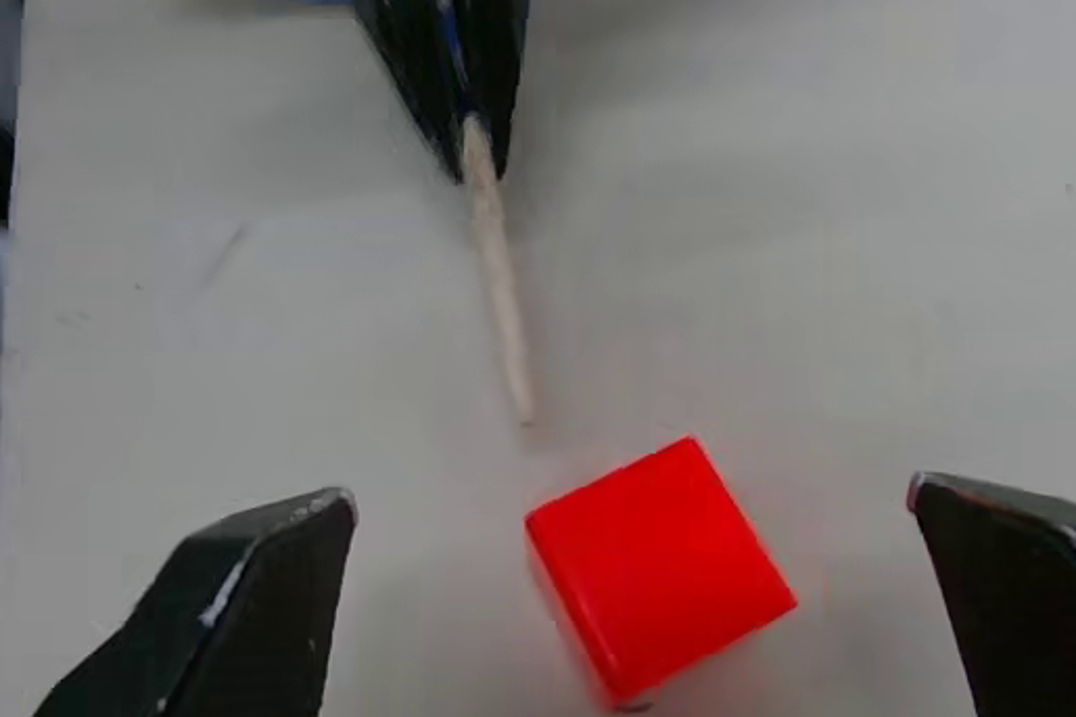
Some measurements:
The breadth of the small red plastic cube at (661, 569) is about 1.1 in.
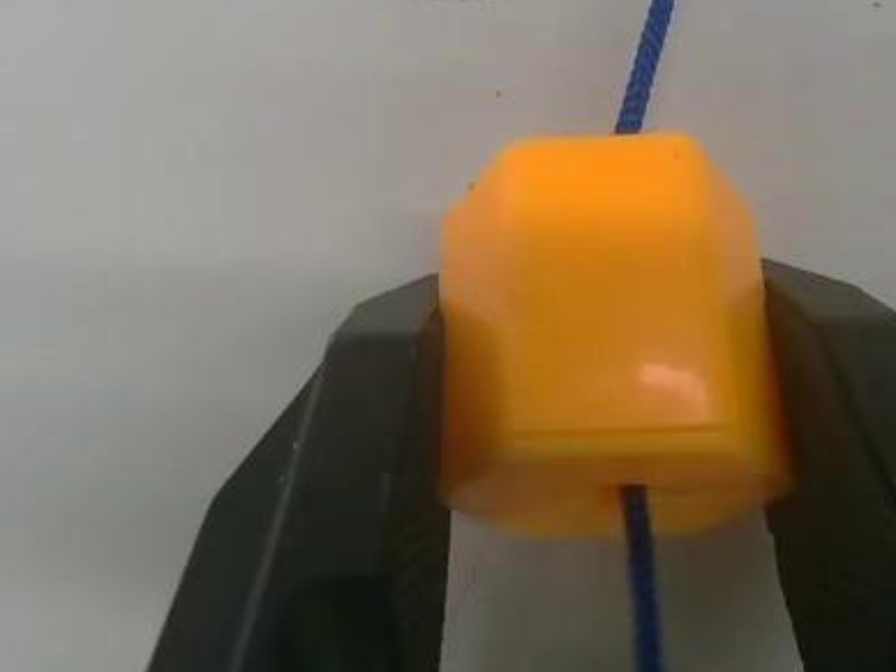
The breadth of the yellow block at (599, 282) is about 1.1 in.
